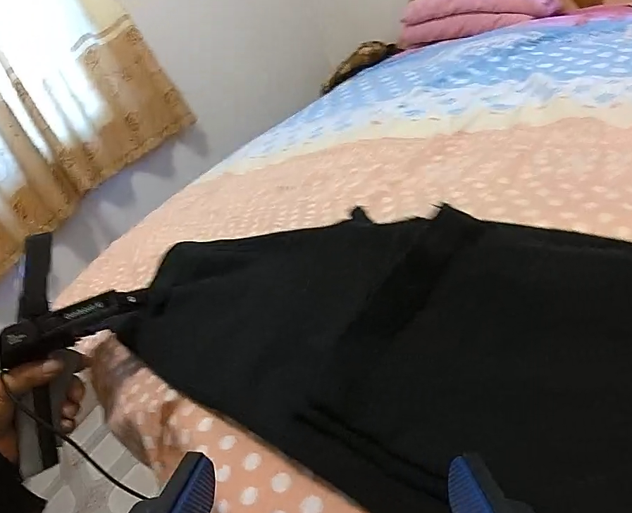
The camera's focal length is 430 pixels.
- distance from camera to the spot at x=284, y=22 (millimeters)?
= 2233
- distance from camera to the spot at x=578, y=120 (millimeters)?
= 368
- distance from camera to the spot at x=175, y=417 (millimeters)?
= 256
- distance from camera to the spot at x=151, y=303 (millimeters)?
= 386
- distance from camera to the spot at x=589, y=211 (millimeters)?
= 234
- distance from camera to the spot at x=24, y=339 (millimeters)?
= 301
